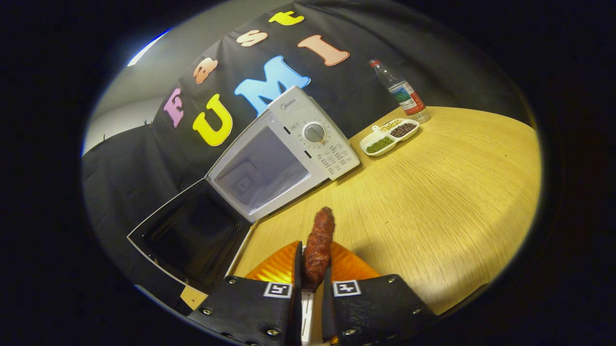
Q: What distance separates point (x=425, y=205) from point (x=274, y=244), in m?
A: 0.286
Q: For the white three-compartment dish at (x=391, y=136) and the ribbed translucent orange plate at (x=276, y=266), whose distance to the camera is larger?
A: white three-compartment dish
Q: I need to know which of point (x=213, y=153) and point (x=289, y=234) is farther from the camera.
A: point (x=213, y=153)
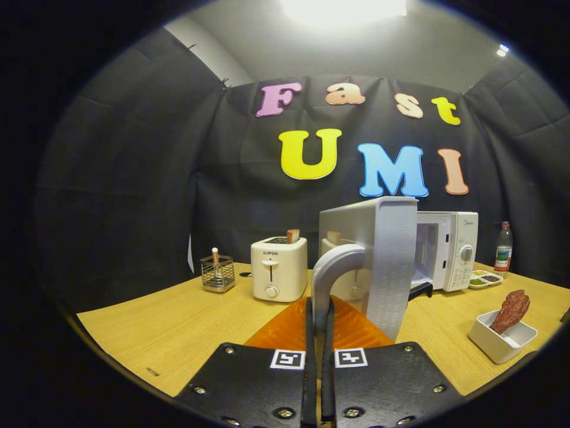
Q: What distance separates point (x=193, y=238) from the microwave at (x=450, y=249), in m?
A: 1.106
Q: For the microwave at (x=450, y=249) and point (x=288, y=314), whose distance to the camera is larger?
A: microwave at (x=450, y=249)
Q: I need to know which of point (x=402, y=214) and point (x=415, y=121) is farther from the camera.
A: point (x=415, y=121)
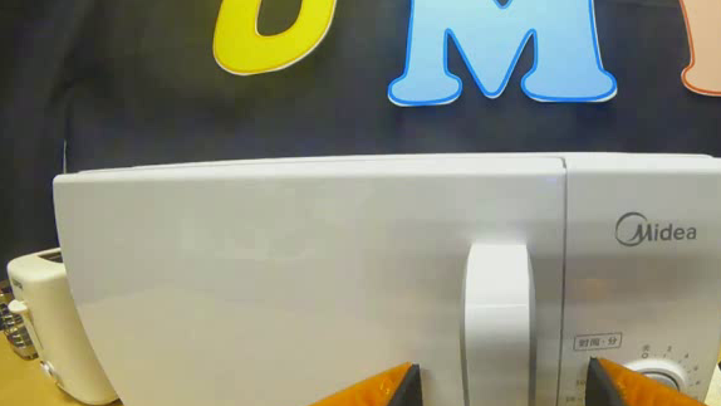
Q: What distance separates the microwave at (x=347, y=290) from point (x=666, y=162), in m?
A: 0.124
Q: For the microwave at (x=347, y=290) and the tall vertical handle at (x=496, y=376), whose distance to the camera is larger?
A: microwave
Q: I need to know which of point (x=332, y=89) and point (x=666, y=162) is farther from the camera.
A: point (x=332, y=89)
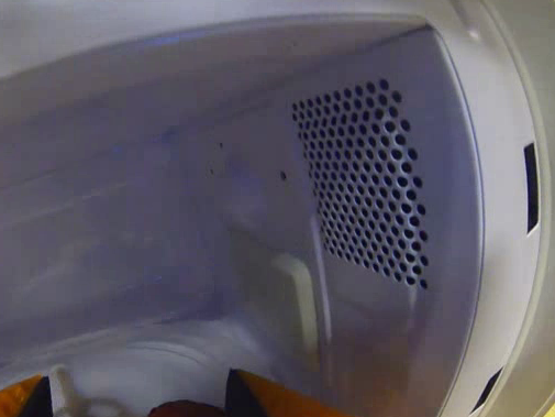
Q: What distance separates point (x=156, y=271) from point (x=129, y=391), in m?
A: 0.108
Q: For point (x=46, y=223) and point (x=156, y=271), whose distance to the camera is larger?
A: point (x=156, y=271)
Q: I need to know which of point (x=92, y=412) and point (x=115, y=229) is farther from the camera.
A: point (x=115, y=229)
